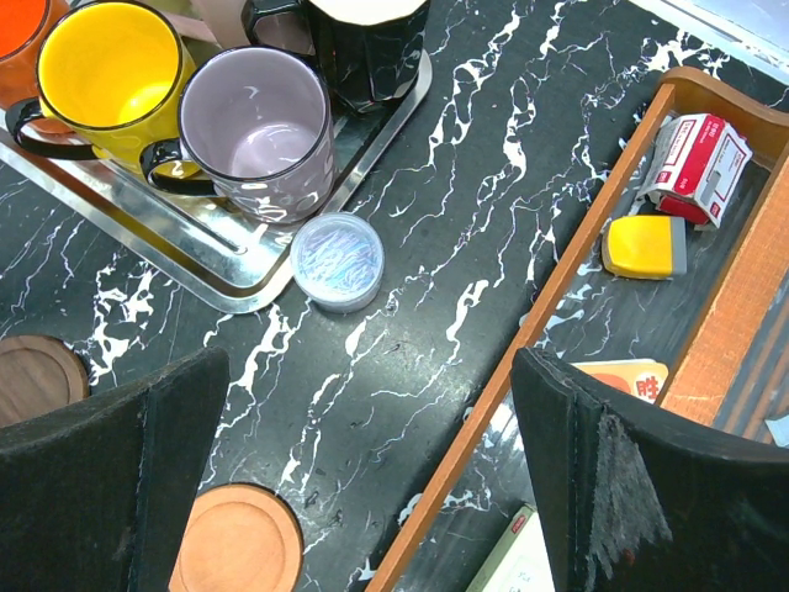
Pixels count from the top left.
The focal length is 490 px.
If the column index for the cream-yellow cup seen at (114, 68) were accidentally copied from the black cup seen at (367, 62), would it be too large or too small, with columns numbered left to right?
Too large.
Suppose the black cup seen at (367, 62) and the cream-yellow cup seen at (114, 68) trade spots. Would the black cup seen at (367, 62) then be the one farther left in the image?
Yes.
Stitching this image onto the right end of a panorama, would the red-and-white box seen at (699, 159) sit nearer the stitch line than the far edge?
No.
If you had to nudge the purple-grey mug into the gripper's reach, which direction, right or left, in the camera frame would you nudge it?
Right.
